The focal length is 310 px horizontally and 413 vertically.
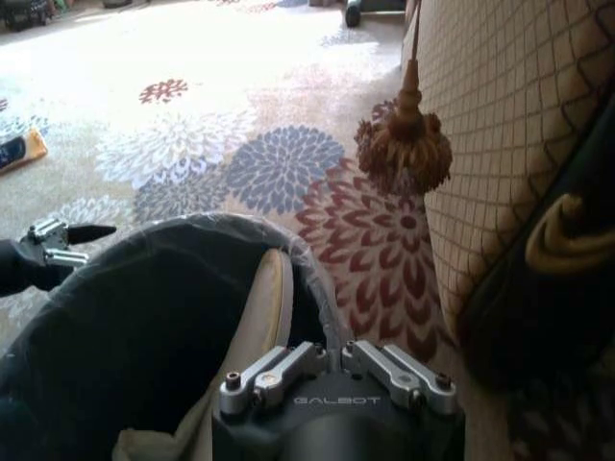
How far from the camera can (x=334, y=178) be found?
90.0cm

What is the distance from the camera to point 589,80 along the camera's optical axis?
28.5cm

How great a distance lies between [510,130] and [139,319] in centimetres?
43.3

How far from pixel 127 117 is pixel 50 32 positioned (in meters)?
1.53

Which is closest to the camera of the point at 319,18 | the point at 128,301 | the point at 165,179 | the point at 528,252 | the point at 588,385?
the point at 128,301

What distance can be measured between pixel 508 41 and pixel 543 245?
20.6cm

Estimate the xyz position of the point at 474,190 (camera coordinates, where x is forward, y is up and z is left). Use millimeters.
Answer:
(453, 52, -236)

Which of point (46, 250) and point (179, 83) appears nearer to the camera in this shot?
point (46, 250)

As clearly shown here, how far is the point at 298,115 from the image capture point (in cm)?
114.3

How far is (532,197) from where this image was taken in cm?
35.0

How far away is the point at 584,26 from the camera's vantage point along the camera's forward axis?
0.28m

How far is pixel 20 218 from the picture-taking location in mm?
886

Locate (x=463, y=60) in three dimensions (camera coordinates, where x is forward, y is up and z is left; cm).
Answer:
(56.2, 24.1, -27.5)

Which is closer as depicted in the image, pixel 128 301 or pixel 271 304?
pixel 271 304

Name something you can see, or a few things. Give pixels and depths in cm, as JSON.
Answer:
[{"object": "tassel", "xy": [405, 149], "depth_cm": 29.7}]

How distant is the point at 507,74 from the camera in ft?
1.32

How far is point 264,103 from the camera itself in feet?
4.00

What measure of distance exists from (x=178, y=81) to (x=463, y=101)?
51.07 inches
